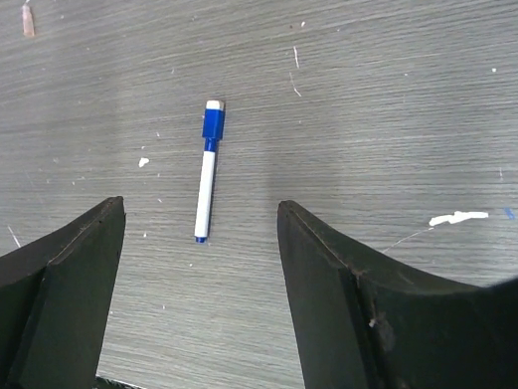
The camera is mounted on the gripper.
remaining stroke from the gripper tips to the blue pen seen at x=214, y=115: 137mm.
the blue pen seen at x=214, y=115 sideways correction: 9mm to the right.
